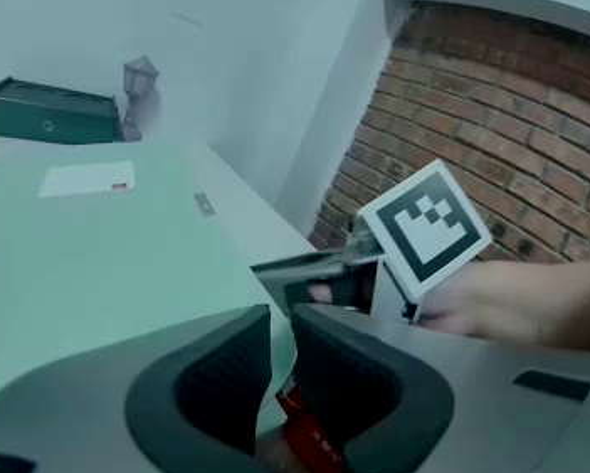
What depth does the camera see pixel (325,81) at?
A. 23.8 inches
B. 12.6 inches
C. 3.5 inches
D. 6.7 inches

A.

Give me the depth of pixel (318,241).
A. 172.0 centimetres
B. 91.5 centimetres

B.

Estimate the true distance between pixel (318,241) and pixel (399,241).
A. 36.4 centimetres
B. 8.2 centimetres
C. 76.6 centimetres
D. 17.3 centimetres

C.

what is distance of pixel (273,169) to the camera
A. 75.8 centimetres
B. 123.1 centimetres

A.

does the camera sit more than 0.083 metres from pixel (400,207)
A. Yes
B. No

A.

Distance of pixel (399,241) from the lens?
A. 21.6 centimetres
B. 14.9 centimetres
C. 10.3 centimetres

B.

